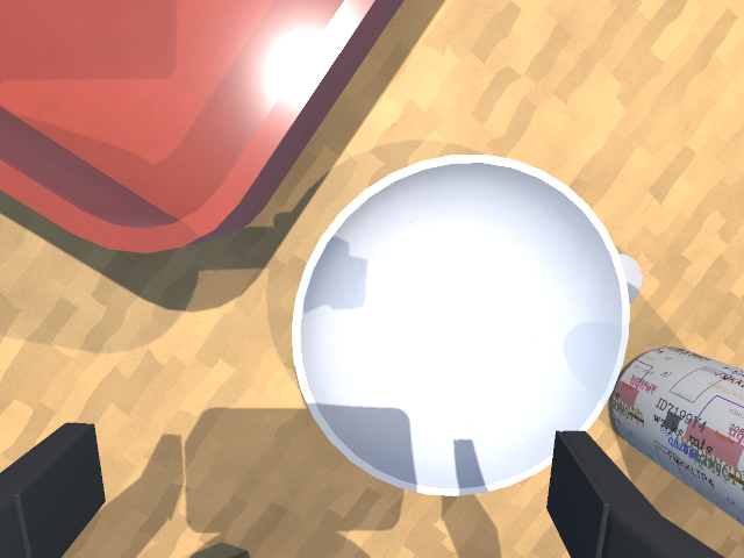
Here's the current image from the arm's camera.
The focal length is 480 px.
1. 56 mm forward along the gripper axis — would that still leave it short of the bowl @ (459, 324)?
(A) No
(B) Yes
(B) Yes
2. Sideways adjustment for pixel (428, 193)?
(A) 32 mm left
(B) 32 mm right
(B) 32 mm right
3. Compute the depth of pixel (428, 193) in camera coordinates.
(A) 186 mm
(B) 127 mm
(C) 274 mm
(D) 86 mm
(A) 186 mm
